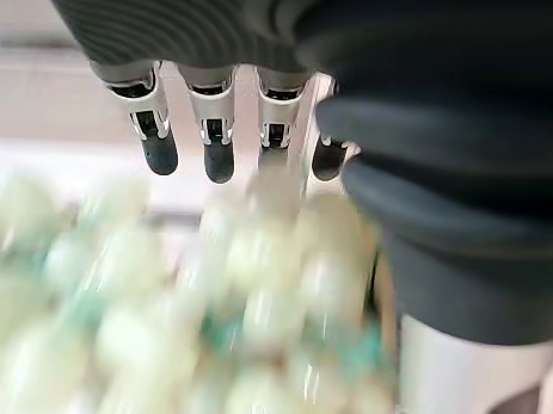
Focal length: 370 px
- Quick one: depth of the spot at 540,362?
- ~64 millimetres
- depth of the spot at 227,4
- ~69 millimetres
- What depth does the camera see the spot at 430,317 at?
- ~65 millimetres
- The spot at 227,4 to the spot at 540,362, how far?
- ~81 millimetres
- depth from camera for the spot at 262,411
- ~97 millimetres
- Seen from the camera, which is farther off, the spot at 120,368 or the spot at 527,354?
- the spot at 120,368
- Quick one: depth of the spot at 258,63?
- ~86 millimetres
